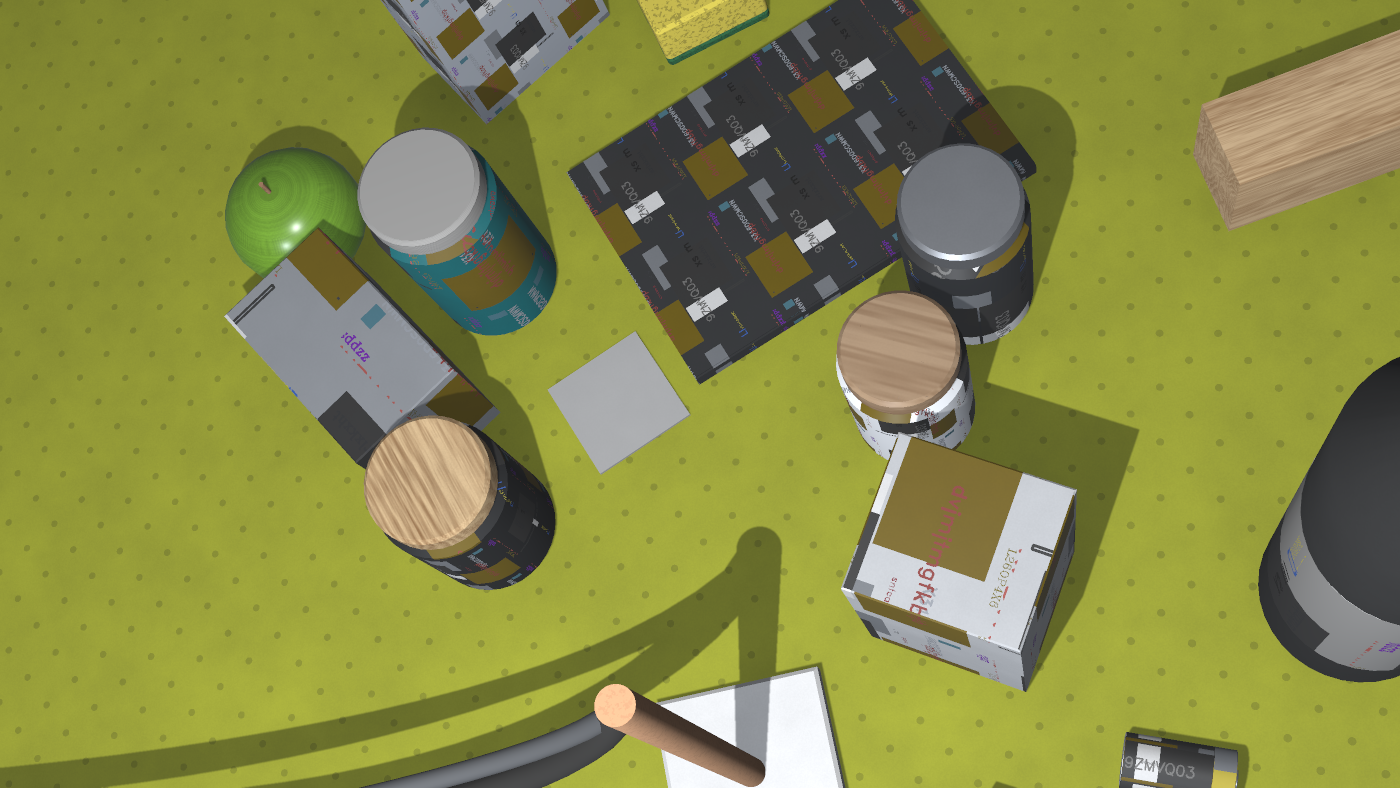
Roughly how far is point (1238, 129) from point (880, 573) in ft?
0.950

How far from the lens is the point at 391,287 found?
960 mm

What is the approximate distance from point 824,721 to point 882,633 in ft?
0.168

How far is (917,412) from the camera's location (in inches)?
31.17

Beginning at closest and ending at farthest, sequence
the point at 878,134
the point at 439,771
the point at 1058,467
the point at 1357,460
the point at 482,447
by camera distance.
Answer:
the point at 1357,460 → the point at 439,771 → the point at 482,447 → the point at 1058,467 → the point at 878,134

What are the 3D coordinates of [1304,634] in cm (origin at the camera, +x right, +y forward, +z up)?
(26.5, 76.2, -10.5)

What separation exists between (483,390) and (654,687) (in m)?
0.187

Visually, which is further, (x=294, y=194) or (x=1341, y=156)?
(x=294, y=194)

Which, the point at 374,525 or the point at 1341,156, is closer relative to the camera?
the point at 1341,156

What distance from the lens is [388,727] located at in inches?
34.97

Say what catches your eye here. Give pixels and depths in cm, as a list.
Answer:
- jar [459,502]: 79.9 cm
- box [351,350]: 86.7 cm

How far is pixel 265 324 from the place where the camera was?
0.881 meters

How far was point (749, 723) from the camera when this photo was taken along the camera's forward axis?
0.838m

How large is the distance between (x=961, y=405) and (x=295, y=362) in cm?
33.1

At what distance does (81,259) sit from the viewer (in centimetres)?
100.5

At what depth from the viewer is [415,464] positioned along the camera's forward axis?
2.654ft

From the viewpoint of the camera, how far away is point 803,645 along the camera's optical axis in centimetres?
85.9

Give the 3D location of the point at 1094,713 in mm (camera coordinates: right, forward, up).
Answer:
(187, 822, -151)
